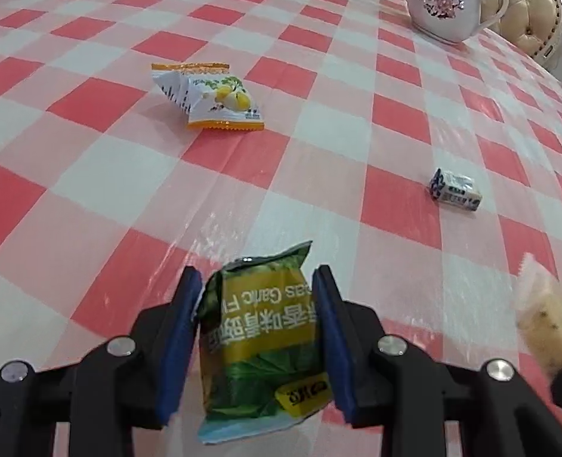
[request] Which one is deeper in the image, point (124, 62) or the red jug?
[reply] not in frame
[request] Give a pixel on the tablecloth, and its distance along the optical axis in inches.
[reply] (21, 151), 7 inches
